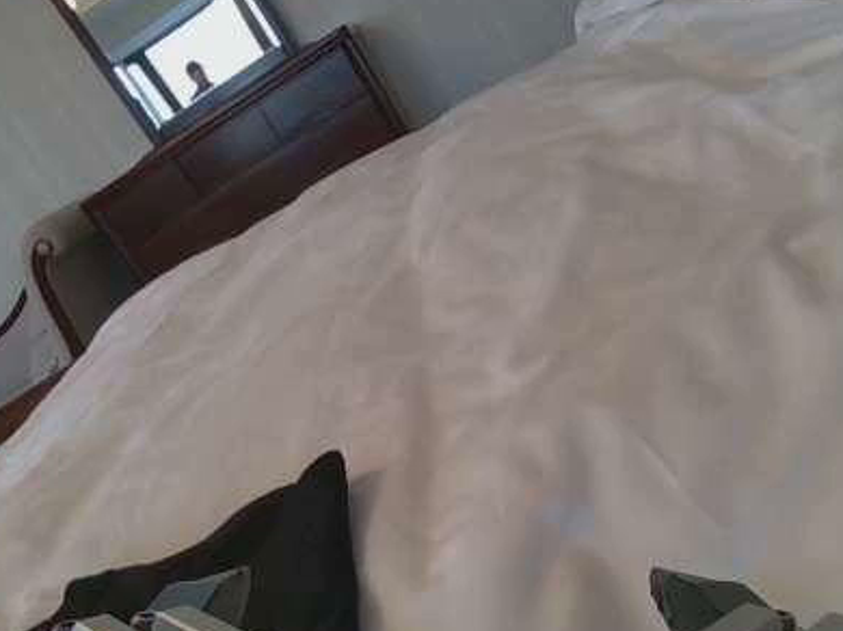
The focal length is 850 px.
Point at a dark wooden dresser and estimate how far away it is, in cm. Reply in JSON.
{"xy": [318, 113], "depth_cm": 296.1}
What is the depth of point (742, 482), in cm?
25.8
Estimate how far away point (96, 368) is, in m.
1.118
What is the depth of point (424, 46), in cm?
330.6
